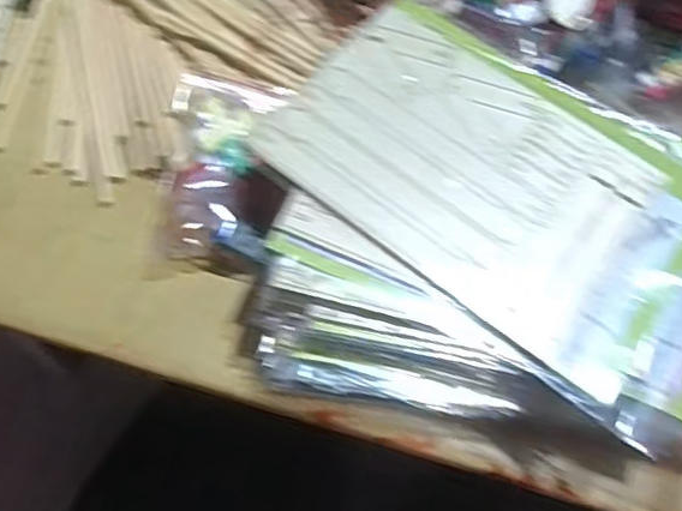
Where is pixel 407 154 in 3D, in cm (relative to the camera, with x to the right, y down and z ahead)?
(3.4, -5.2, 35.7)

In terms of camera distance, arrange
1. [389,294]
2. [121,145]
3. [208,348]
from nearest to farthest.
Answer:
[389,294], [208,348], [121,145]

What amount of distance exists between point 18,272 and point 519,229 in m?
0.26

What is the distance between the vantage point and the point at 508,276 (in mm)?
328

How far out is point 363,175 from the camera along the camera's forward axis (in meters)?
0.35

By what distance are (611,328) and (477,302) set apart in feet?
0.21

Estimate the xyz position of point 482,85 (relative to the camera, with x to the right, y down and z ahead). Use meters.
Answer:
(0.076, -0.092, 0.379)

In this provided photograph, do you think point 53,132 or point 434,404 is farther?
point 53,132

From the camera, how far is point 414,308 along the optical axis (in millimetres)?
324

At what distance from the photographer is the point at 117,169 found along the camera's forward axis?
1.303ft

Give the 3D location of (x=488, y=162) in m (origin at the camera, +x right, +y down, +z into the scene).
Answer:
(0.075, -0.047, 0.357)

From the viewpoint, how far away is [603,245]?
34.2cm

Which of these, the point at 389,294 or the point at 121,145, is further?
the point at 121,145

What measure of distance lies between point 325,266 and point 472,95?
0.13 metres

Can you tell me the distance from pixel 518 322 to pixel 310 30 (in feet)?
0.75

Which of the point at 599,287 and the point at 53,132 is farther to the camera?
the point at 53,132

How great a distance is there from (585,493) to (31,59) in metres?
0.40

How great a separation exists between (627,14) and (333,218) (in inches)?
9.40

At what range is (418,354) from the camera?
0.33 m

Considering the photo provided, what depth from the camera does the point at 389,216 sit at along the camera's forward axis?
0.34 m

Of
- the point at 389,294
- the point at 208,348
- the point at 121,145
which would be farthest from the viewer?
the point at 121,145

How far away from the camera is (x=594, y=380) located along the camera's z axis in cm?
31.3

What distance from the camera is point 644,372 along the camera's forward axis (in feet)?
1.06
